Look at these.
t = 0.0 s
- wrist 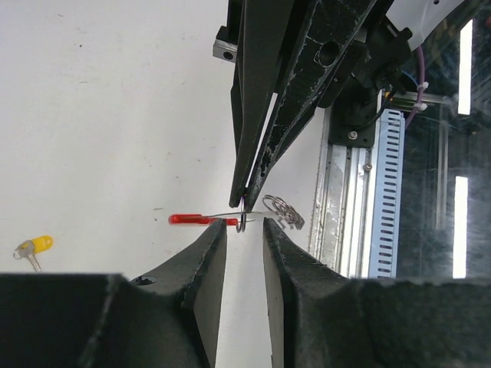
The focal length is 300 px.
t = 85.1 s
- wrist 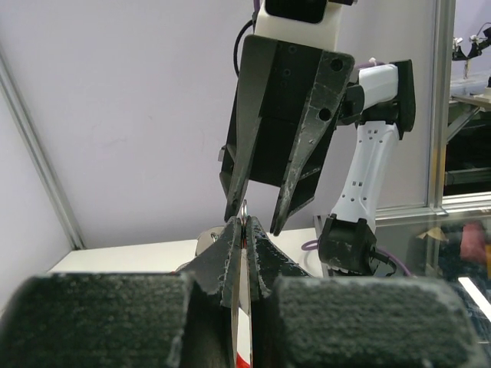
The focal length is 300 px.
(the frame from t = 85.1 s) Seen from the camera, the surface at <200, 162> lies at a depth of 77.9 cm.
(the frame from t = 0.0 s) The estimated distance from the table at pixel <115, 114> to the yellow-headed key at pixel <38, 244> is 23.6 cm.
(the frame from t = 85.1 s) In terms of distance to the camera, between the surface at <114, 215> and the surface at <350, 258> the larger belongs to the surface at <114, 215>.
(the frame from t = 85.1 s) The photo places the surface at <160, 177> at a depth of 81.0 cm.
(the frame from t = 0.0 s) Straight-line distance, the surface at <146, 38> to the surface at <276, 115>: 50.1 cm.
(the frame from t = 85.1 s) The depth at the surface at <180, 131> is 75.1 cm.
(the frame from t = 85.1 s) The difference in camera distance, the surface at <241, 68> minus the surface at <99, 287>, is 16.2 cm.
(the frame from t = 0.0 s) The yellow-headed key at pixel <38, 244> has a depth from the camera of 45.3 cm.
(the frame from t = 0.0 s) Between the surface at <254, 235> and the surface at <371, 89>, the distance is 27.8 cm.
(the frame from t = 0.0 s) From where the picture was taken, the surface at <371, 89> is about 44.4 cm away.
